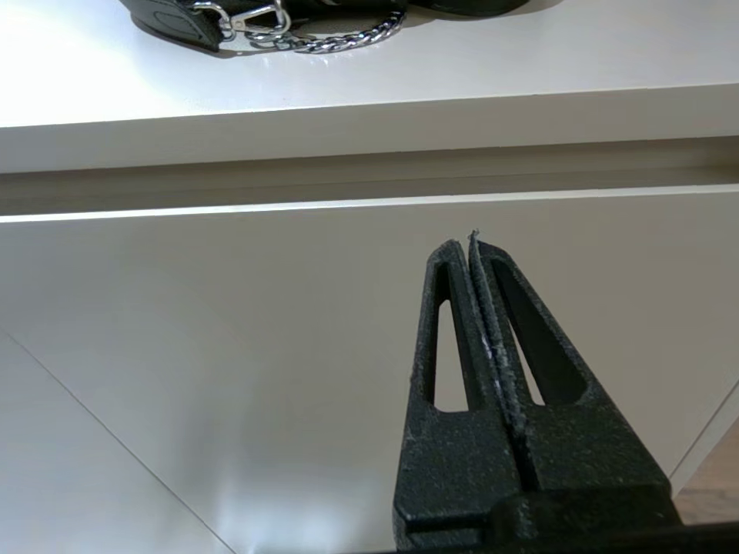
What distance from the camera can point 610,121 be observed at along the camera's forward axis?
0.201 m

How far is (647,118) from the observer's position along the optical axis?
0.653 feet

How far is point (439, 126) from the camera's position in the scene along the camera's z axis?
0.695 ft

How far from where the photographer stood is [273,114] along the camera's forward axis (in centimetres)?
21.1
